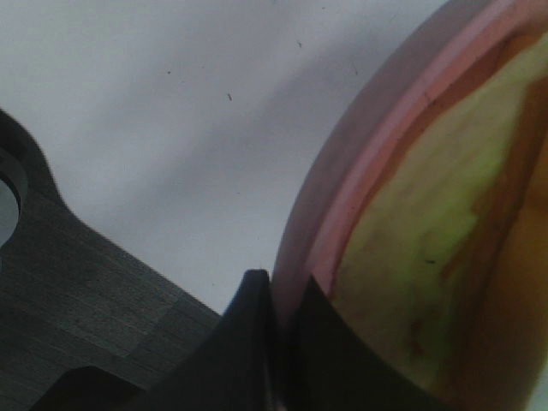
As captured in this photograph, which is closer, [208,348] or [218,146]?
[208,348]

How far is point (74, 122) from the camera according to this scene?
228 mm

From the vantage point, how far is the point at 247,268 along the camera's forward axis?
0.979ft

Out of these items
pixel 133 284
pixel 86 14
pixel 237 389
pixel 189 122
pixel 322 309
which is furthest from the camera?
pixel 133 284

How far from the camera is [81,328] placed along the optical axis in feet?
3.65

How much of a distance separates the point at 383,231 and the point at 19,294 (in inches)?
44.30

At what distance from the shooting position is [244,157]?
270 mm

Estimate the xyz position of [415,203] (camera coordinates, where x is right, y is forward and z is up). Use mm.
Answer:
(40, 121, -4)

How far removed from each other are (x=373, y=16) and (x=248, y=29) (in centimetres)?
8.5

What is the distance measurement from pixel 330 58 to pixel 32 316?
42.36 inches

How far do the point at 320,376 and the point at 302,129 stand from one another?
0.731ft

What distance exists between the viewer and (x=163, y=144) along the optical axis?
9.80 inches

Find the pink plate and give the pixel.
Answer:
[342,197]

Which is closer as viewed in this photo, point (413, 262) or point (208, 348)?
point (208, 348)

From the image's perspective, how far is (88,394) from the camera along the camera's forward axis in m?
0.25

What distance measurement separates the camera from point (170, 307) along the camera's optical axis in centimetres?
118.5

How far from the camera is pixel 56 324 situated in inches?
42.74

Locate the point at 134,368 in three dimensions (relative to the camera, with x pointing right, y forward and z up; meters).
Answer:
(-0.394, 1.217, -0.507)
